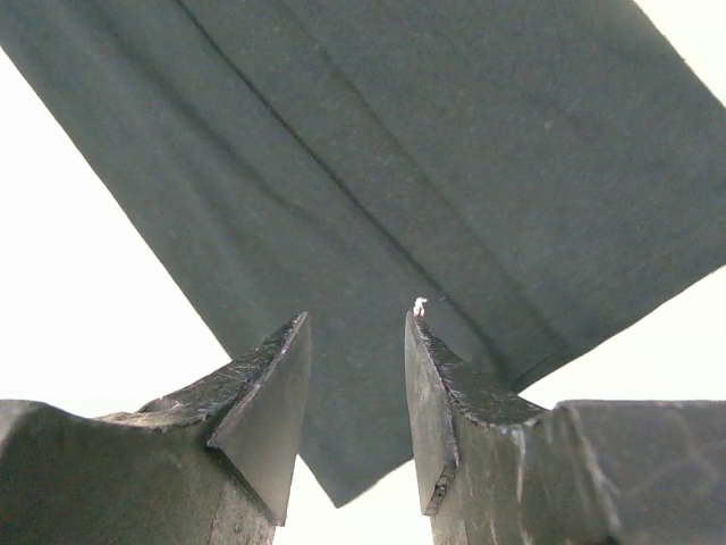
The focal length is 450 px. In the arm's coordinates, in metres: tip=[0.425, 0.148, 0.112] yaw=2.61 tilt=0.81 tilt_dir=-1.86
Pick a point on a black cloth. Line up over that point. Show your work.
Black cloth: at (511, 161)
Spot straight below the gripper: (407, 287)
Offset right in the picture ≈ 0.052 m
Offset up in the picture ≈ 0.065 m
Picture right, in the arm's axes = (cos(yaw), sin(yaw)) = (cos(2.61), sin(2.61)) = (-0.862, 0.507)
Picture up, in the arm's axes = (-sin(yaw), cos(yaw)) = (-0.507, -0.862)
Move = offset right × picture right + offset up × picture up = 0.052 × (-0.862, 0.507) + 0.065 × (-0.507, -0.862) = (-0.078, -0.030) m
New position = tip + move = (0.425, 0.148) + (-0.078, -0.030) = (0.347, 0.118) m
Distance to move = √((-0.078)² + (-0.030)²) = 0.084 m
Already lined up (within 0.02 m)? 0.084 ≥ 0.02, so no
